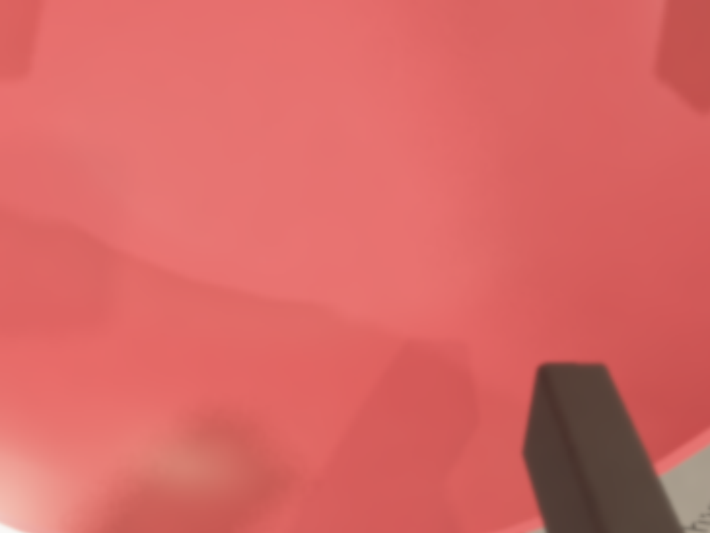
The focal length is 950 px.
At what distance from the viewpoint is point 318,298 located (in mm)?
158

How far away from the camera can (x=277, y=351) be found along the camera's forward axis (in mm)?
160

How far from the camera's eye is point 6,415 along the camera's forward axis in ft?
0.478

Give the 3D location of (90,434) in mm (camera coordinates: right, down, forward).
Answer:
(-43, 27, 152)

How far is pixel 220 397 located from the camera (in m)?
0.159

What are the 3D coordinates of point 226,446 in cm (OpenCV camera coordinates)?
(-2.2, 3.1, 16.0)

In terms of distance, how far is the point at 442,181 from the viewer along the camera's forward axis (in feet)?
0.478

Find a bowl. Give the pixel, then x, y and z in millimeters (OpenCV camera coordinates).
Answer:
(288, 142), at (-10, -18, 139)

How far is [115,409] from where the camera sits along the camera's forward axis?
0.505 feet

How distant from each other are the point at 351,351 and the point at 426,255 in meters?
0.021

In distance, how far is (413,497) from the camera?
0.160 m

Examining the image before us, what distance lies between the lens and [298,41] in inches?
5.10
